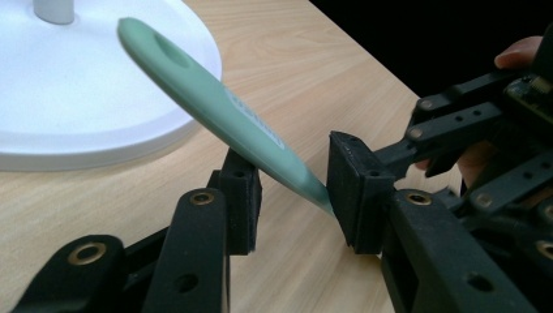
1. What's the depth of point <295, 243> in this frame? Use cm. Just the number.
17
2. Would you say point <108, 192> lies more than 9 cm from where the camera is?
Yes
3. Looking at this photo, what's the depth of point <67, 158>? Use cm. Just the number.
13
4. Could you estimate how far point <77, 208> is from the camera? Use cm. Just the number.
12
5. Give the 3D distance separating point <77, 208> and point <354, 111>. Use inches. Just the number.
10
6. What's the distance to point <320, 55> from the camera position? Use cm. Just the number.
35
